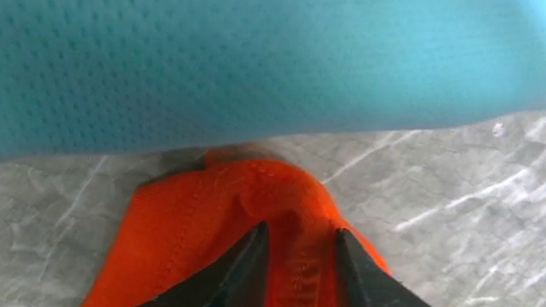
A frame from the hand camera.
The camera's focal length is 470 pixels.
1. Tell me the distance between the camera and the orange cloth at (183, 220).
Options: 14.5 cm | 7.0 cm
14.5 cm
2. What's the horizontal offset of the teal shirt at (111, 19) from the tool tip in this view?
1.4 cm left
